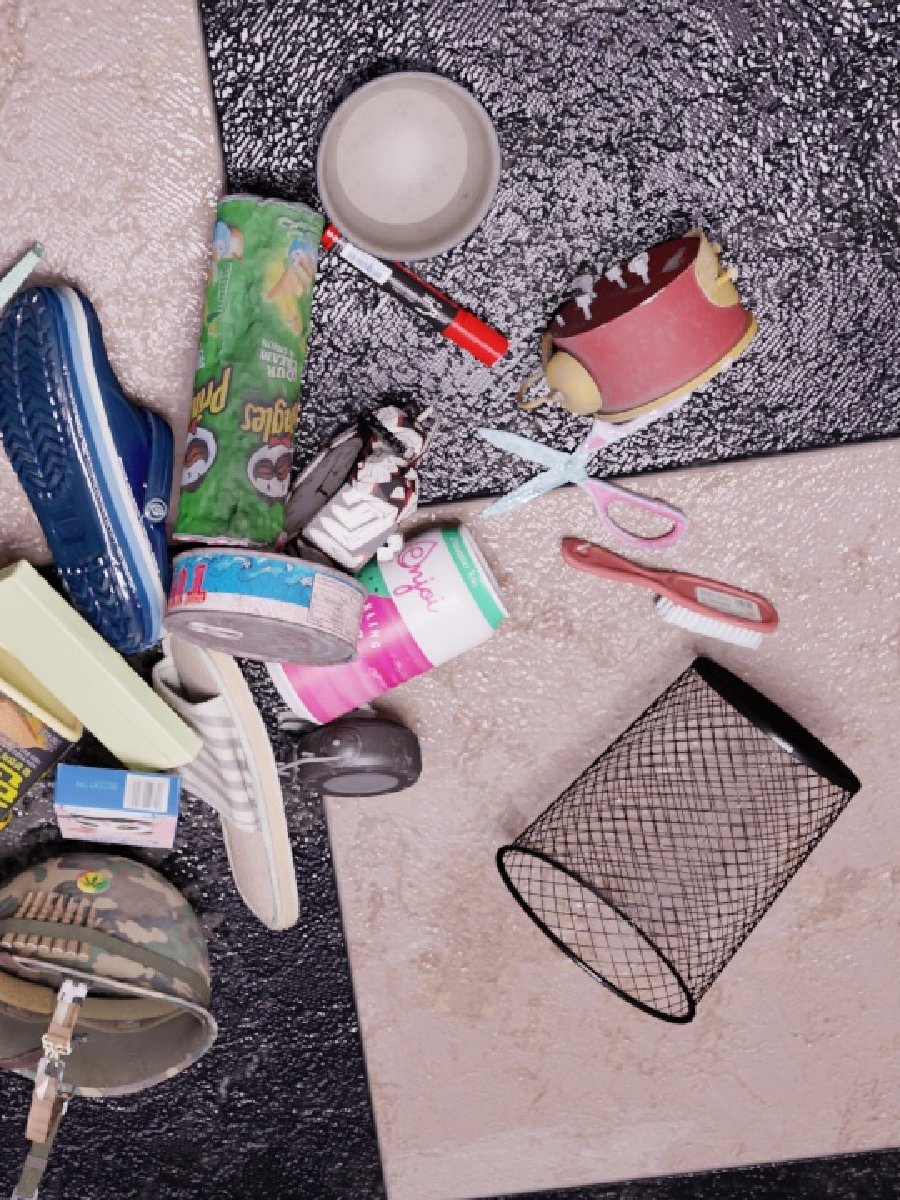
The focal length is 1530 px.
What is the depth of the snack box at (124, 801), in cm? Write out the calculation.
Edge pixels: (53, 800), (179, 813)
Actual size across the line of sight ~ 9.2 cm
Size in the image = sqrt((179 - 53)**2 + (813 - 800)**2) = 127 px
Depth = focal length * actual size / size in the image = 1530 * 9.2 / 127 = 110.8 cm
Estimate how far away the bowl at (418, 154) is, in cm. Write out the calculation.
Edge pixels: (407, 70), (407, 262)
Actual size across the line of sight ~ 12.2 cm
Size in the image = 262 - 70 = 192 px
Depth = focal length * actual size / size in the image = 1530 * 12.2 / 192 = 97.2 cm
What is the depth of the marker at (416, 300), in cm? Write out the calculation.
Edge pixels: (324, 228), (503, 356)
Actual size across the line of sight ~ 14.7 cm
Size in the image = sqrt((503 - 324)**2 + (356 - 228)**2) = 220 px
Depth = focal length * actual size / size in the image = 1530 * 14.7 / 220 = 102.2 cm
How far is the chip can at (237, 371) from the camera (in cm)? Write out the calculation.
Edge pixels: (276, 199), (223, 546)
Actual size across the line of sight ~ 22.5 cm
Size in the image = sqrt((276 - 223)**2 + (546 - 199)**2) = 351 px
Depth = focal length * actual size / size in the image = 1530 * 22.5 / 351 = 98.1 cm
